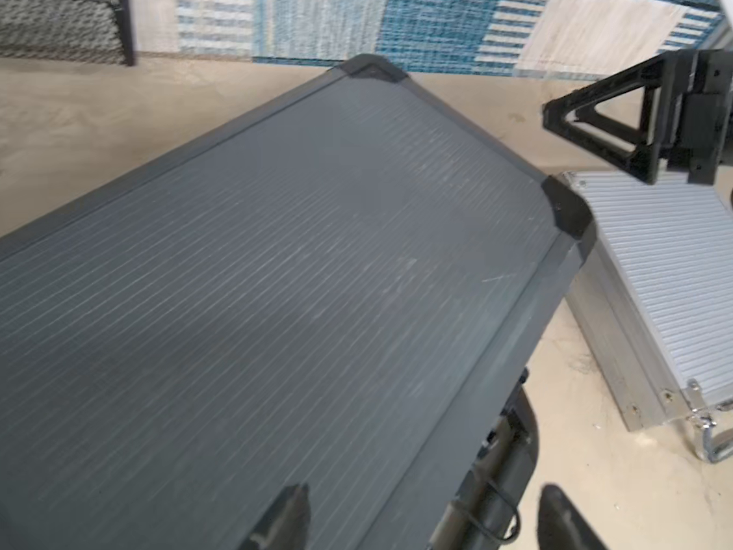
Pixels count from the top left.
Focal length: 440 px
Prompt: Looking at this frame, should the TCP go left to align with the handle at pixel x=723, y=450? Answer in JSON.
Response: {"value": false}

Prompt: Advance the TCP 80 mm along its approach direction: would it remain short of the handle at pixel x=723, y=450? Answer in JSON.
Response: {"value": true}

